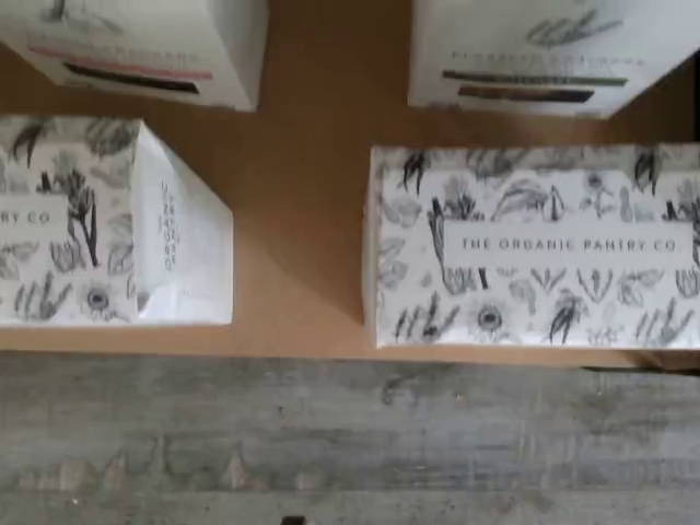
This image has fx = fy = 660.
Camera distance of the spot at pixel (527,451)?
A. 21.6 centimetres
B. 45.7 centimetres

B

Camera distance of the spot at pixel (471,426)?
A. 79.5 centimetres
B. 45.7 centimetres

B

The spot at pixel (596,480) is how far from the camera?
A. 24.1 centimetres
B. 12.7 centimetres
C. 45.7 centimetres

C

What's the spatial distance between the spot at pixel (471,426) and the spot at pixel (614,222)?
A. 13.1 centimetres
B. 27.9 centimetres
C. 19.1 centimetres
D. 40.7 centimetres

B

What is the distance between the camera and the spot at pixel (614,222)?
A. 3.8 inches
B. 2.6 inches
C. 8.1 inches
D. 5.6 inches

C

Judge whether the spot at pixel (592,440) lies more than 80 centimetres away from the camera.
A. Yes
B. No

B

